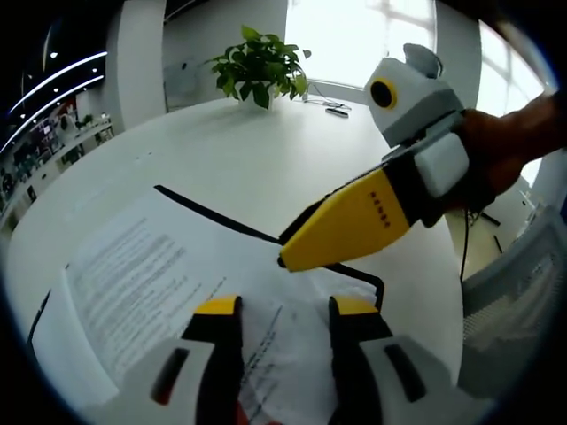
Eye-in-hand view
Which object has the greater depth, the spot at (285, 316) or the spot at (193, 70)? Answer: spot at (193, 70)
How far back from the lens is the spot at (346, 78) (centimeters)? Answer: 166.5
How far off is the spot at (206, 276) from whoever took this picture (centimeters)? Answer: 13.2
